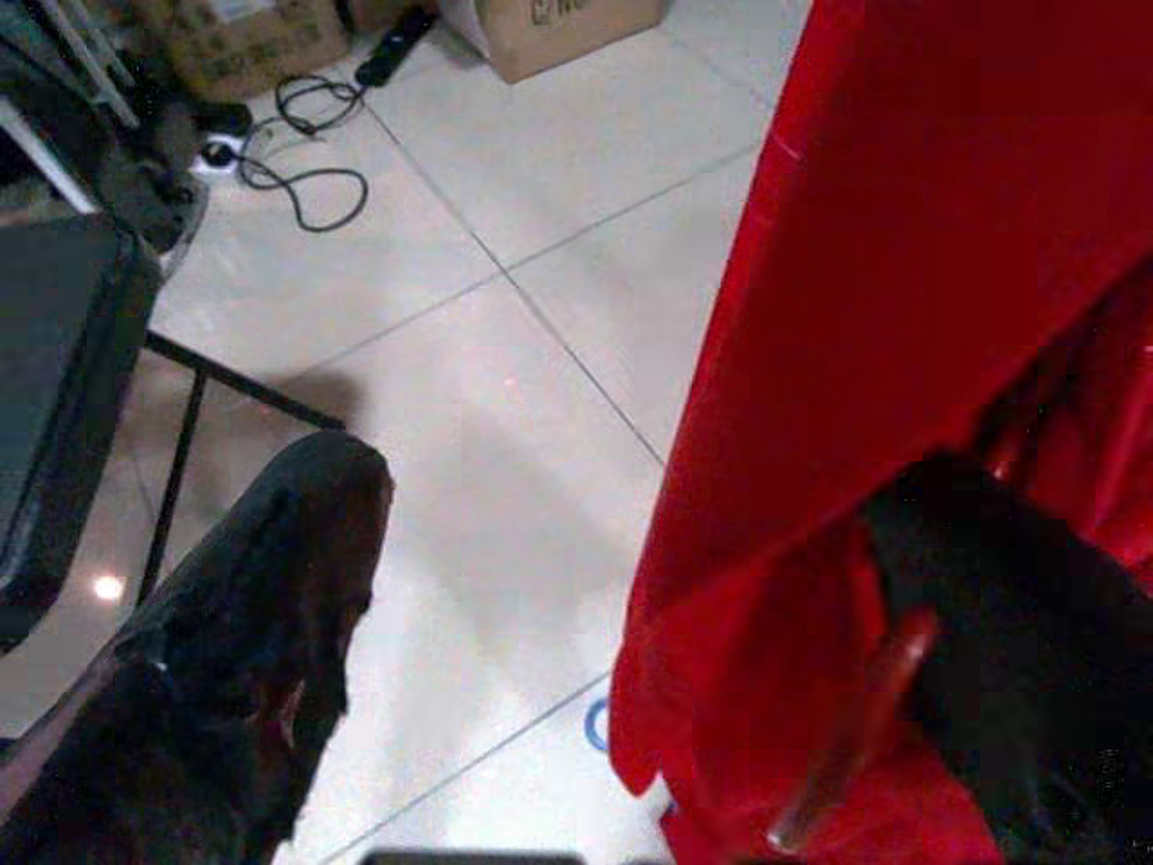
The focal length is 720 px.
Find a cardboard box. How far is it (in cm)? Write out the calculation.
Position in the image: (229, 49)
Edges: (166, 50), (346, 50)
Apparent span = 346 - 166 = 180 px
Actual span ≈ 29.2 cm
Depth = focal length × actual span / apparent span = 720 × 29.2 / 180 = 116.8 cm
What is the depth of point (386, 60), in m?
1.269
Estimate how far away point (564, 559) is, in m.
0.804
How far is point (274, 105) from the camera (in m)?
1.267
